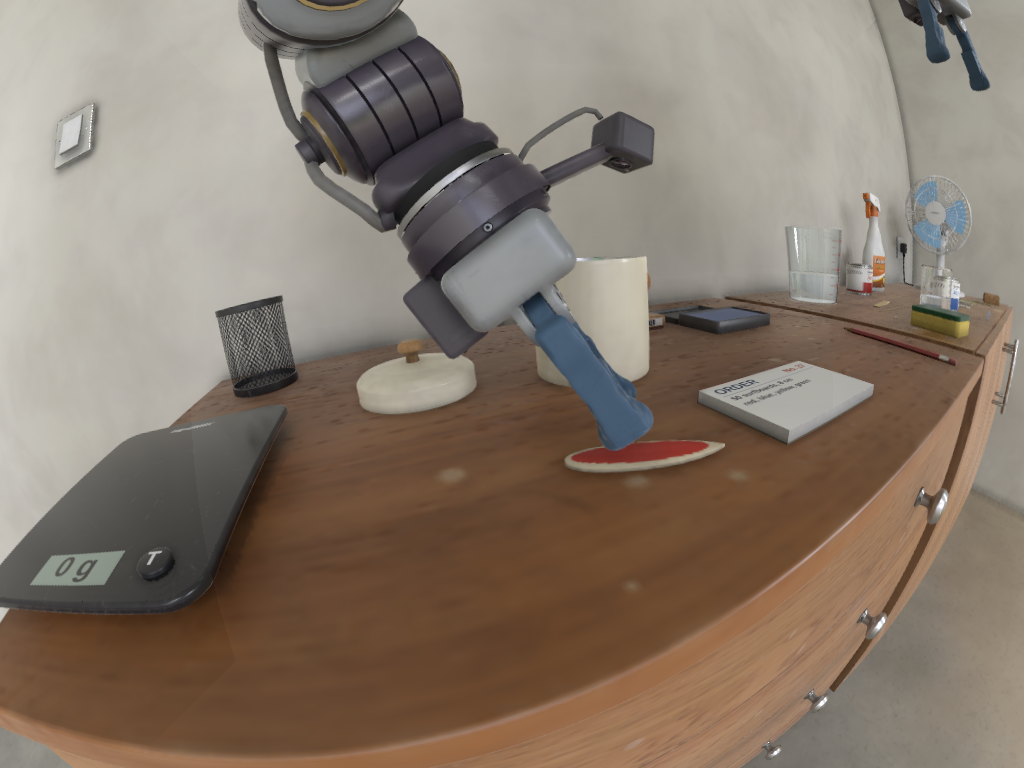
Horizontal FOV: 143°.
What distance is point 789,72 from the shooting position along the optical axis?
655 mm

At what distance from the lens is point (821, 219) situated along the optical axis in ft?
2.623

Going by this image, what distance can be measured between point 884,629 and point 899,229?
1434 millimetres

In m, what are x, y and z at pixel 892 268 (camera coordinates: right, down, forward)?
(1.434, -0.435, 1.023)

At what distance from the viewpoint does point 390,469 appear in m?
0.213

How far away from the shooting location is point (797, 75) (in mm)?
665

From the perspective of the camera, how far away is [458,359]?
336 millimetres

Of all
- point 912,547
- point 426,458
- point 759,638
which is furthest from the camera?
point 912,547

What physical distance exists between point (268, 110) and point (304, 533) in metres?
0.558

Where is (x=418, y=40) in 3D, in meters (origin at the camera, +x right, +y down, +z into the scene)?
(-0.039, -0.143, 0.125)

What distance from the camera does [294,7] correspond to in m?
0.081

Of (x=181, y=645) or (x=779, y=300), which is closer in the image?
(x=181, y=645)

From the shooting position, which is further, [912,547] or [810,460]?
[912,547]

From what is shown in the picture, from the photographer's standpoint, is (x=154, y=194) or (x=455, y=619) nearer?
(x=455, y=619)

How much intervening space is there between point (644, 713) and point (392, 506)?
14.9cm

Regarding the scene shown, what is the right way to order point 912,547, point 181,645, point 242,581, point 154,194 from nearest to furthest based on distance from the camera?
point 181,645
point 242,581
point 912,547
point 154,194

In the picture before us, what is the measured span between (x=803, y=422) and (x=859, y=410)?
74mm

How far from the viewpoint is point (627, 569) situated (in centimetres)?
12.8

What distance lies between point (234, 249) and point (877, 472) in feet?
2.203

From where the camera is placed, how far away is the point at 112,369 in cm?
40.7

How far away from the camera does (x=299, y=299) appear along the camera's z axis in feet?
1.622

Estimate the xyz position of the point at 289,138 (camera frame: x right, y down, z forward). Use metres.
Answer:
(-0.300, -0.331, 0.426)

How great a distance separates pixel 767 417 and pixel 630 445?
0.280 ft
